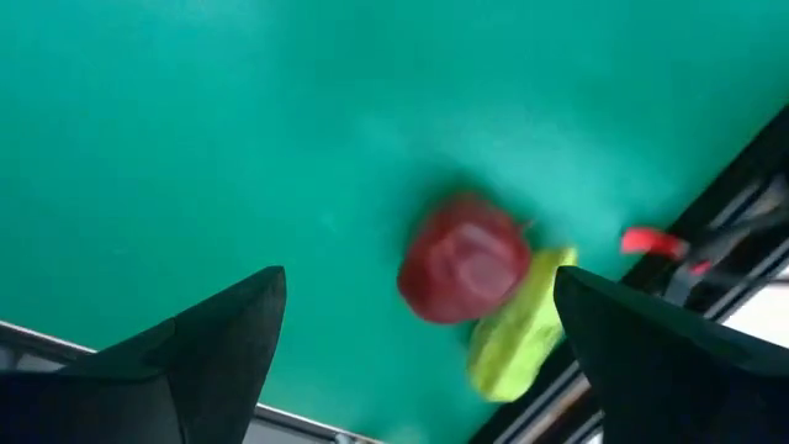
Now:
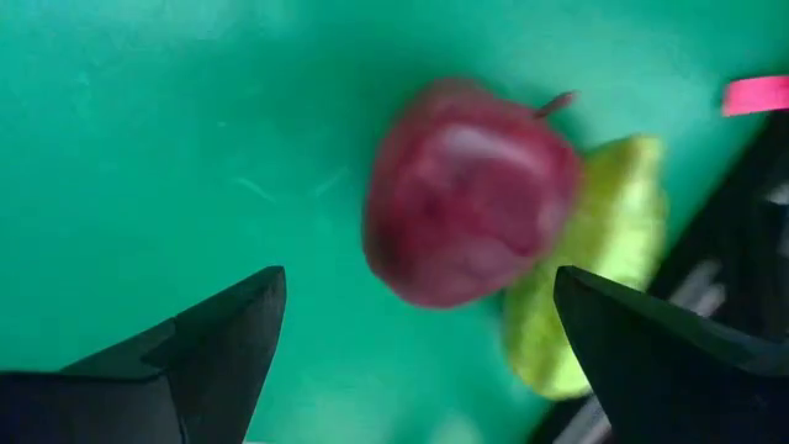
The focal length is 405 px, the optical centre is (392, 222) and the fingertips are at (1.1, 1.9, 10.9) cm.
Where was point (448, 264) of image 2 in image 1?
[448, 299]
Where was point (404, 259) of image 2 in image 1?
[423, 292]
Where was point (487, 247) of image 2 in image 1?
[472, 293]
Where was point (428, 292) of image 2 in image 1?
[432, 313]
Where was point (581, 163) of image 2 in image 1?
[532, 257]
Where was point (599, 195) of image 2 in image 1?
[538, 280]
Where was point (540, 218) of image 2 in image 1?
[504, 283]
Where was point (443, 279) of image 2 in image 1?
[443, 307]
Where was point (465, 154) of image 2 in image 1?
[470, 240]
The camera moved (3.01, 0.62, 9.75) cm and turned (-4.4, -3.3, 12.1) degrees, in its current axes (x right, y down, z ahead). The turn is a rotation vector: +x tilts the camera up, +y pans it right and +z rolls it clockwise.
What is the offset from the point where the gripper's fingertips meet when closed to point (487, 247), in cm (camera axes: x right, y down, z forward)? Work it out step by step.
Match in image 1: (472, 293)
Lens distortion: small, but the parallax is too slight for a reliable depth
Depth ≈ 13.2 cm
Right of the camera = (x − centre x) × depth / focal length = (487 − 392) × 13.2 / 405 = 3.1 cm
Down from the camera = (y − centre y) × depth / focal length = (247 − 222) × 13.2 / 405 = 0.8 cm
Offset = (right, down, depth) − fingertips = (3.1, 0.8, 13.2) − (1.1, 1.9, 10.9) = (2.0, -1.1, 2.3) cm
If I closed now, would that point be between the fingertips? no
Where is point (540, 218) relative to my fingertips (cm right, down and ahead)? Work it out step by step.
Match in image 1: (504, 283)
Lens distortion: small, but the parallax is too slight for a reliable depth
Depth ≈ 12.9 cm
Right of the camera = (x − centre x) × depth / focal length = (540 − 392) × 12.9 / 405 = 4.7 cm
Down from the camera = (y − centre y) × depth / focal length = (218 − 222) × 12.9 / 405 = -0.1 cm
Offset = (right, down, depth) − fingertips = (4.7, -0.1, 12.9) − (1.1, 1.9, 10.9) = (3.6, -2.0, 2.0) cm
If I closed now, would that point be between the fingertips? no
